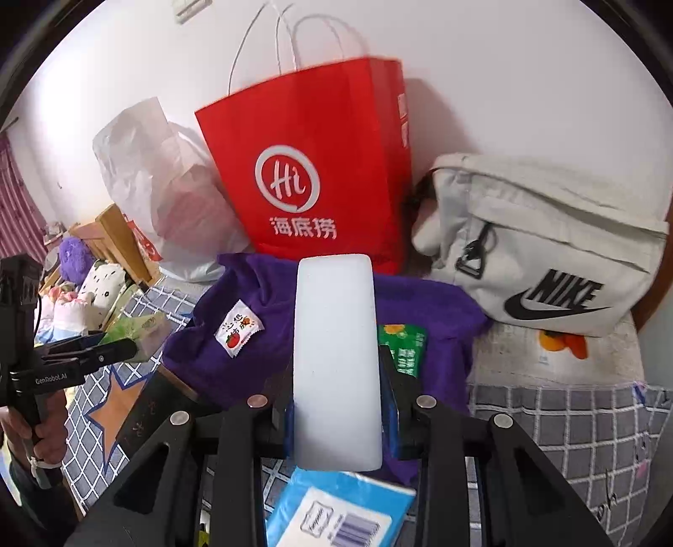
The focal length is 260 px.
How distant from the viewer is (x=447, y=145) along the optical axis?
0.282 m

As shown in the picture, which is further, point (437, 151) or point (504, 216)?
point (437, 151)

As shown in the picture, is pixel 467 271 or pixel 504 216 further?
pixel 467 271

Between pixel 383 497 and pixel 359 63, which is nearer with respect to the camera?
pixel 383 497

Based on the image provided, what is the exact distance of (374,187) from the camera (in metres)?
0.242

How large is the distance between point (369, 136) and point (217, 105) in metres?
0.184

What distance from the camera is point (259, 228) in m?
0.350

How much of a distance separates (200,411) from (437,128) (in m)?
0.431

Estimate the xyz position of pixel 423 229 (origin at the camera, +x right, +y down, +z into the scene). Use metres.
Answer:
(0.094, -0.066, 0.286)

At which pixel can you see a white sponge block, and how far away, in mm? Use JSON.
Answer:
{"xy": [335, 358], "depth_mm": 94}

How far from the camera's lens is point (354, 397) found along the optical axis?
0.088m

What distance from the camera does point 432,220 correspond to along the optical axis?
0.911 ft

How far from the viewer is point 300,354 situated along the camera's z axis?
95 millimetres

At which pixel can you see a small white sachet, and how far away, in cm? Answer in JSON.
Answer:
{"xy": [239, 328], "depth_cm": 31.7}

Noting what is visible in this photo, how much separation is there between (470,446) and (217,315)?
353 mm

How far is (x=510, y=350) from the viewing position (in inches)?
9.59

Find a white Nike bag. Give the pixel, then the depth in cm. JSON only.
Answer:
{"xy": [547, 253], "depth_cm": 19.0}

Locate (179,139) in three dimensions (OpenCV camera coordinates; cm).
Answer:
(-24.2, -21.8, 28.2)

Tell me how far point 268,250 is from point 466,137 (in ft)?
1.060

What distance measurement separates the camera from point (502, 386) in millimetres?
217

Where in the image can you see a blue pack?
[337, 513]
